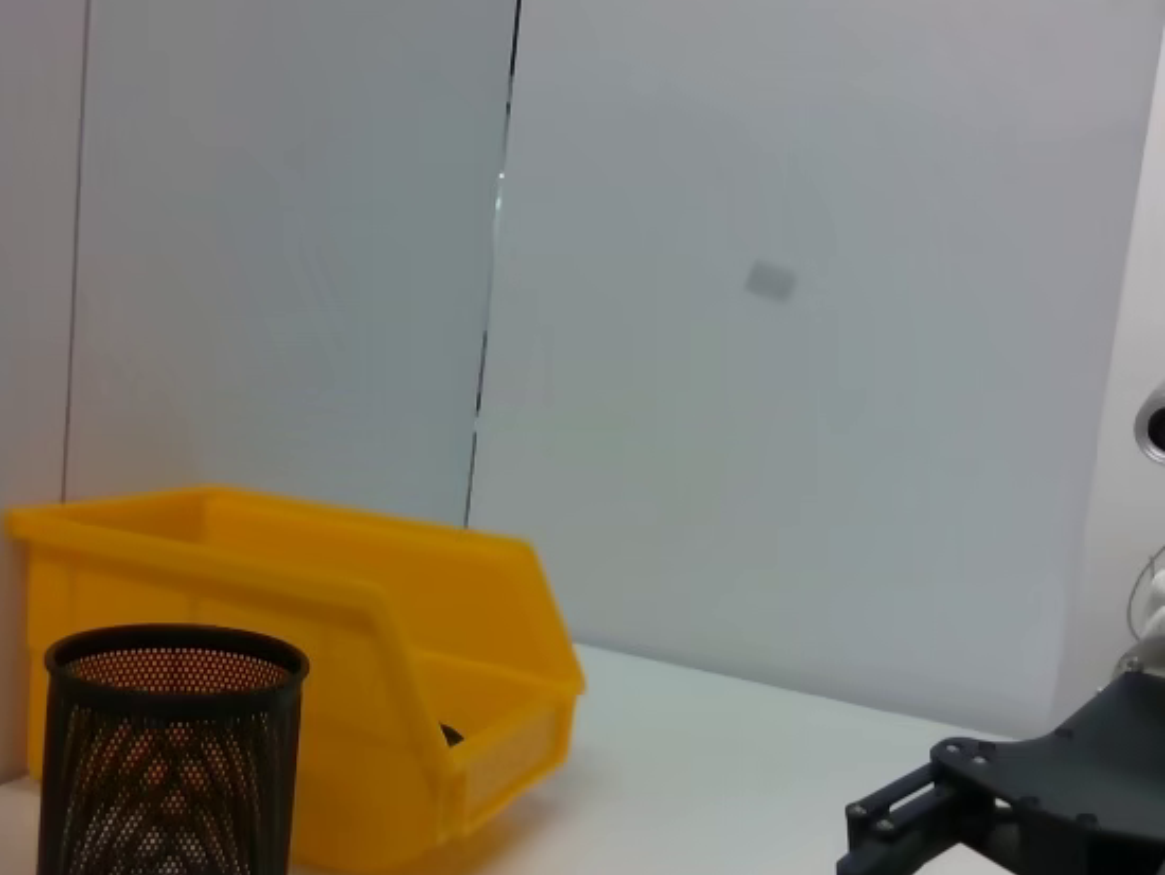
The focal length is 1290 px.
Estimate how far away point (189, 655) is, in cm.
45.5
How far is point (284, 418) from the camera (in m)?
0.727
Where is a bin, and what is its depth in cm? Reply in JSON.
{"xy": [299, 662], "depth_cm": 42.5}
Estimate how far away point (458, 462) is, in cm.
93.3
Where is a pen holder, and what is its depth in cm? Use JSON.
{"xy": [172, 833], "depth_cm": 39.0}
